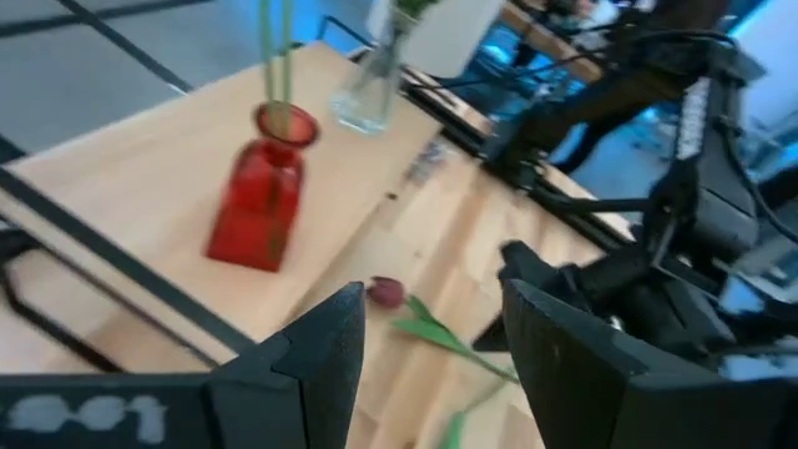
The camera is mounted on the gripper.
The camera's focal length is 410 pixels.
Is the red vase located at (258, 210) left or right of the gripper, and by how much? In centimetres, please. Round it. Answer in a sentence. Laterally, the red vase located at (258, 210) lies away from the gripper tips by 10 cm left.
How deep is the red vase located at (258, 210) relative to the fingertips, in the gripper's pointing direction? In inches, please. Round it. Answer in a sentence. The axial distance from the jaws to the red vase located at (258, 210) is 6 in.
